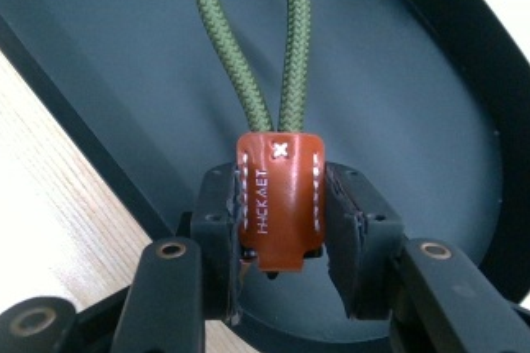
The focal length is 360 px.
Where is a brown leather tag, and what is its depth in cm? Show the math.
Position in the image: (281, 158)
Edge pixels: (280, 133), (280, 270)
Apparent size = 270 - 133 = 137 px
Physical size ≈ 3.2 cm
Distance = focal length * physical size / apparent size = 360 * 3.2 / 137 = 8.4 cm
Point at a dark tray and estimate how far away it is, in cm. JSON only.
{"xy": [430, 114], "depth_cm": 16.3}
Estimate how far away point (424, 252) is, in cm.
6.7
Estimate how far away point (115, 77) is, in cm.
15.7
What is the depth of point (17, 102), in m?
0.153
